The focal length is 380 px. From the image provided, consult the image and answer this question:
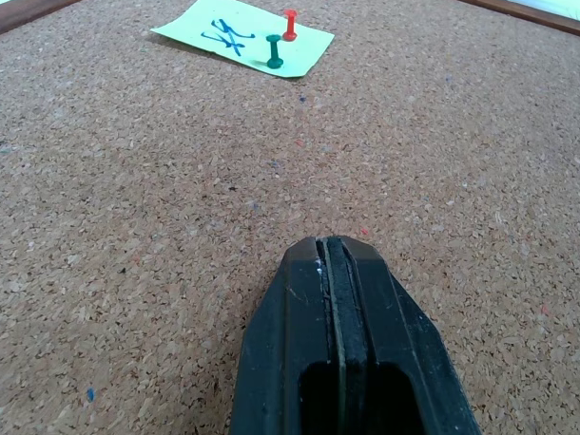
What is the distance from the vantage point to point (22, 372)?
0.08 m

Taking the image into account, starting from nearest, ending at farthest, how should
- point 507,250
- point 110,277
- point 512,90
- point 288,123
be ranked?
point 110,277, point 507,250, point 288,123, point 512,90

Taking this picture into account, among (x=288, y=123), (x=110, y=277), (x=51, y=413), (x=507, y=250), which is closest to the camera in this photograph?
(x=51, y=413)

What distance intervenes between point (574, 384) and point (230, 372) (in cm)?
8.6

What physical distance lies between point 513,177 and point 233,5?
0.16 metres

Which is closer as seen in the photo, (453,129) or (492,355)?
(492,355)

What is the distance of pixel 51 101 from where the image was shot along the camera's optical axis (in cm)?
13.8

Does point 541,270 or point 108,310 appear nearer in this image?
point 108,310

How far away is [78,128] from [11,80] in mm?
41

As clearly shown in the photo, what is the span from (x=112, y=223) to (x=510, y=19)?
0.27m

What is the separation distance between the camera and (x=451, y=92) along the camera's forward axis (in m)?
0.17

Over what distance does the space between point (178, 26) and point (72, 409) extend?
0.554 ft

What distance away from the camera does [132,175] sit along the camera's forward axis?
0.392 ft

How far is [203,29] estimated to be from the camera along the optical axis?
181 millimetres

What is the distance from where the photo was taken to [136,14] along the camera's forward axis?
0.19 m

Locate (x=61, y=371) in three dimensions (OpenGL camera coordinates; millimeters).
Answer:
(-50, -34, -81)

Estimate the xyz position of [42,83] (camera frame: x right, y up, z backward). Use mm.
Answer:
(-96, 52, -144)

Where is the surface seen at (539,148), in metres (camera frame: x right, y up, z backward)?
(0.105, 0.029, -0.155)

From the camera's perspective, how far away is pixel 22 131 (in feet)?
0.41

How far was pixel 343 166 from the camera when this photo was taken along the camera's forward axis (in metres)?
0.13

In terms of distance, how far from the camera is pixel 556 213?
131 millimetres

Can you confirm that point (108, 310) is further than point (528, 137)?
No

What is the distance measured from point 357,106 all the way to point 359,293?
10.8 cm
